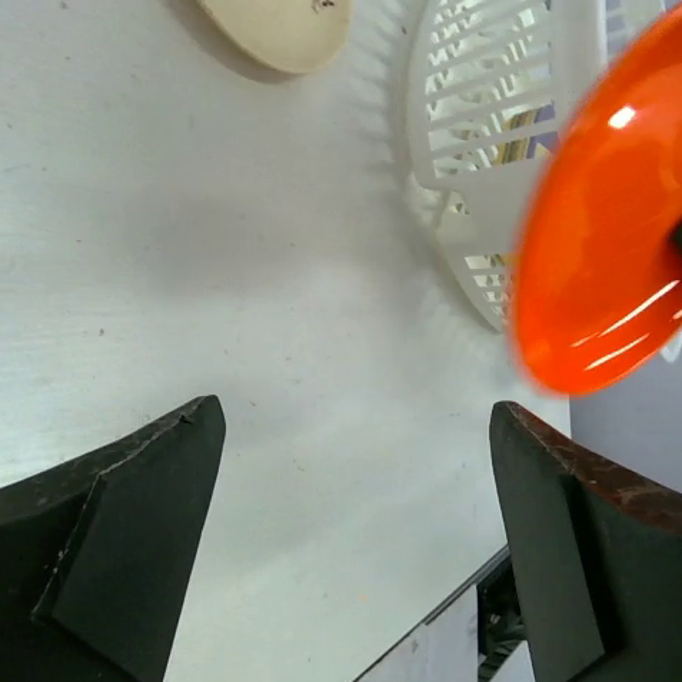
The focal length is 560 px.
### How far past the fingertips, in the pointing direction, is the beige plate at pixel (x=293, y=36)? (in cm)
27.8

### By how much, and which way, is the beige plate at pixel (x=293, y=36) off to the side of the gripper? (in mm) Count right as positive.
-45

